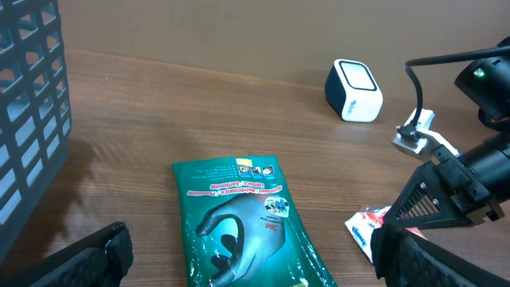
Along the tool's pointing axis, how far past the tip is the grey plastic basket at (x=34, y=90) in mm? Answer: That'd be 157 millimeters.
Tell me whether the jaws would still fall short of the green glove package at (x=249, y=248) once pushed 200 millimeters along their axis. Answer: no
Compute the x-y correction (end-effector frame, no approach) needed to point the gripper at the green glove package. Measure in mm. Answer: Needs 6 millimeters to the left and 125 millimeters down to point at the green glove package.
